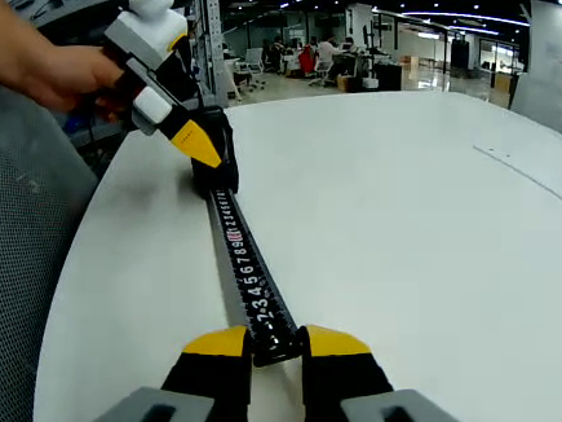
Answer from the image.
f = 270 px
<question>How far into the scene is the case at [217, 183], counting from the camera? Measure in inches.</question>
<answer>Somewhere near 10.4 in.</answer>
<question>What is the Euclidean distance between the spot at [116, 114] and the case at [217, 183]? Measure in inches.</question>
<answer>Approximately 5.2 in.</answer>
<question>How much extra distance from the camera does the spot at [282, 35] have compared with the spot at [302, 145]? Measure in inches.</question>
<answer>It's 193.9 in farther away.</answer>
